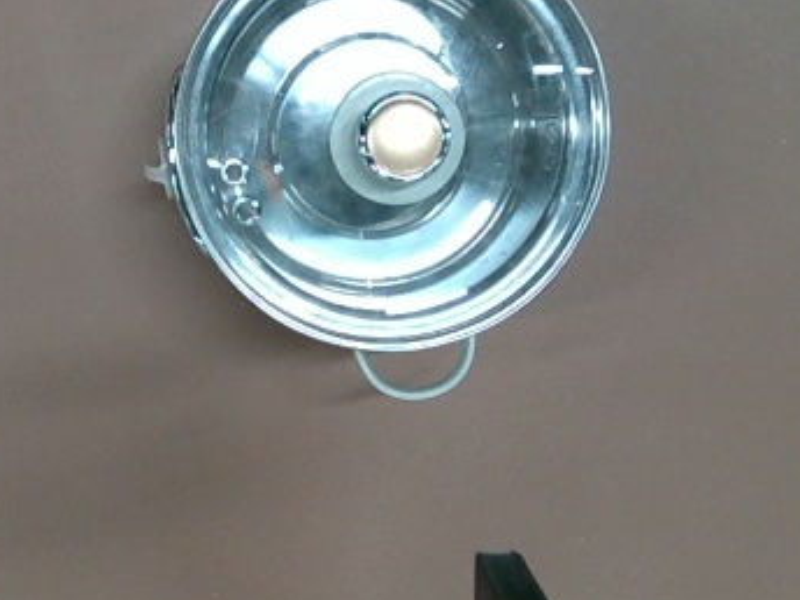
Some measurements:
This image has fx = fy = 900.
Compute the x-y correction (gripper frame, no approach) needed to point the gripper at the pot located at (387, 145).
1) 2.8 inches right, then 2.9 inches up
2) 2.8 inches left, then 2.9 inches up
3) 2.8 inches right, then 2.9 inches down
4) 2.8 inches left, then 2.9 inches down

1

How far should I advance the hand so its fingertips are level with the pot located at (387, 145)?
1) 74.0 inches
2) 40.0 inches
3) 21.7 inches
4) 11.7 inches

4

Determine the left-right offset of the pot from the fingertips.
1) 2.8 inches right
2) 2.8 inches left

1

